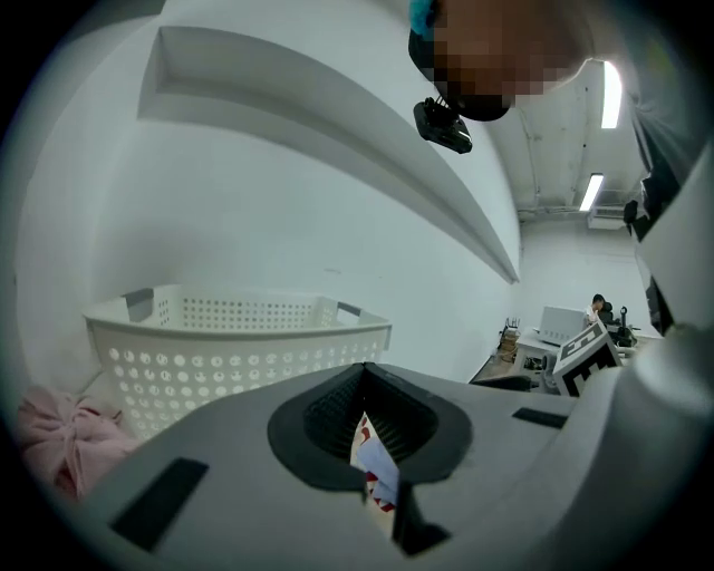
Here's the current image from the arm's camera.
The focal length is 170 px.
Is the spot at pixel (403, 310) out past 28 cm from the camera? (yes/no) yes
what depth is the spot at pixel (503, 183) at 122.7 cm
Q: distance between the spot at pixel (503, 183) and the spot at pixel (412, 206)? 154.5 cm
